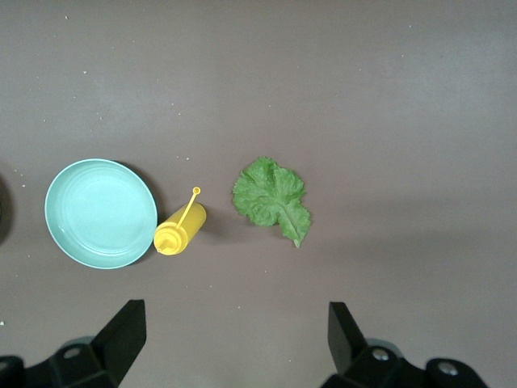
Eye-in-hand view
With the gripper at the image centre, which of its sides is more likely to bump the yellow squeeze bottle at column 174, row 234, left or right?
Left
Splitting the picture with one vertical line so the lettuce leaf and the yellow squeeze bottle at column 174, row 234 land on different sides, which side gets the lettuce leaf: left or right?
Right
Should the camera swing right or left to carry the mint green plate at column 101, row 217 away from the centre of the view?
Right
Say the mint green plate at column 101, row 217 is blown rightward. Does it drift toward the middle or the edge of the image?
The middle
